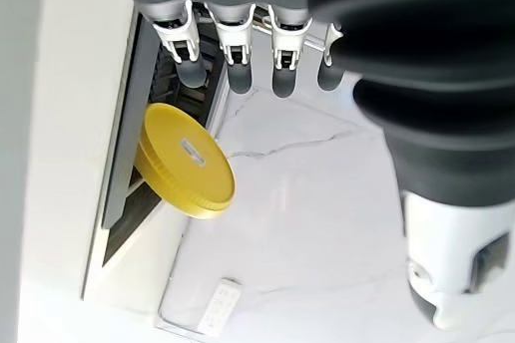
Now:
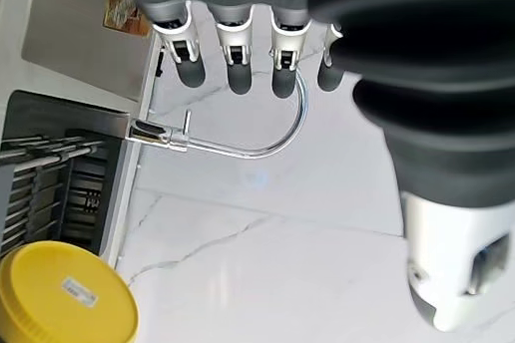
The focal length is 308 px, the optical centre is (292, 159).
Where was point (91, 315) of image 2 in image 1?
[200, 173]
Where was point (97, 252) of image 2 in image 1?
[203, 125]
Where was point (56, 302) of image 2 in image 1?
[176, 155]
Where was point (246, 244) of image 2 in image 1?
[327, 152]
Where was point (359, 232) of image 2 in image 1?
hidden
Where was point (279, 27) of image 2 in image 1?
on the gripper
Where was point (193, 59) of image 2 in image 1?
on the gripper
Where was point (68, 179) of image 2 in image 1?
hidden
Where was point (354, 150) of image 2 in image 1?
hidden
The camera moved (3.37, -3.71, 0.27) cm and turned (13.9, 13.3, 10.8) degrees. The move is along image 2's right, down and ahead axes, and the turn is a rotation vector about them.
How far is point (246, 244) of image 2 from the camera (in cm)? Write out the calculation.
Same point in image 1: (327, 152)
Lens distortion: small
With the camera's turn undone = (327, 152) rotated by (-13.9, -13.3, -10.8) degrees = (260, 228)
Disparity in y = 228 - 244 = -16 px
Pixels from centre = 228 - 159 = 69 px
Depth = (focal length × move down - pixels from centre × move ahead) / disparity = (308 × (-3.71) - 69 × 0.27) / (-16) = (-1142.68 - 18.63) / (-16) = -1161.31 / (-16) = 72.6 cm
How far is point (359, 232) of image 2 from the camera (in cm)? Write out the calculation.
Same point in image 1: hidden, so can't triangulate
Depth by eye ≈ 79.2 cm
